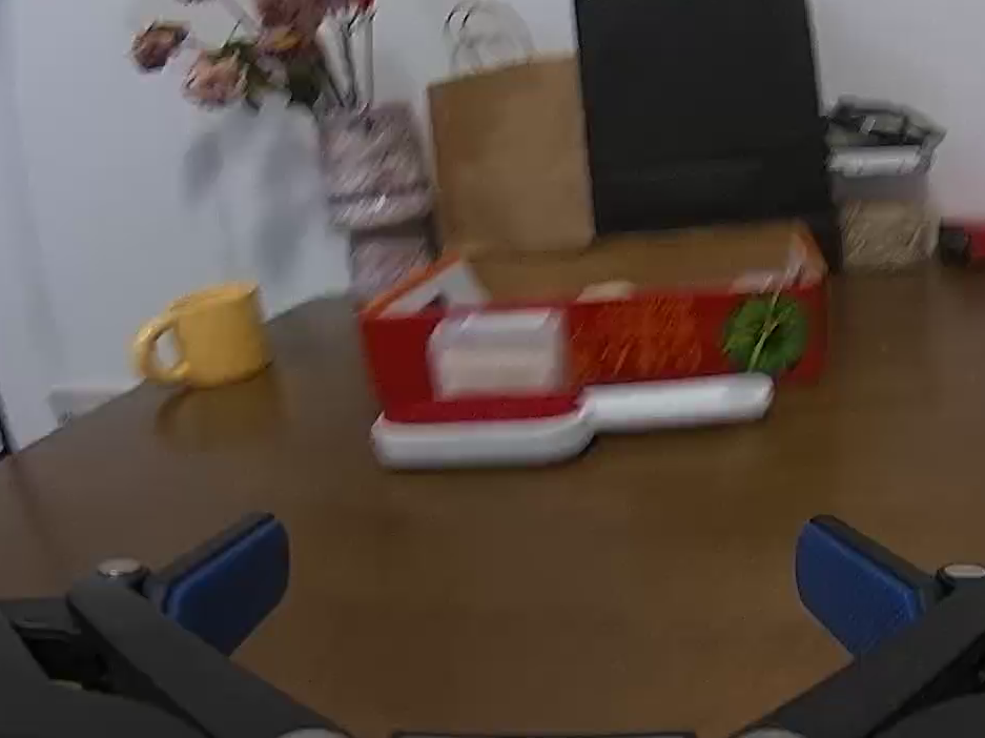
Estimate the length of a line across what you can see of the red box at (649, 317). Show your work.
True size ≈ 32.6 cm
Endpoints: (365, 350), (823, 298)
Apparent size = √((823 - 365)² + (350 - 298)²) = 461 px
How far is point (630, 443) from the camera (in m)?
0.454
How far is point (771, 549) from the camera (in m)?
0.325
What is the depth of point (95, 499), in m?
0.468
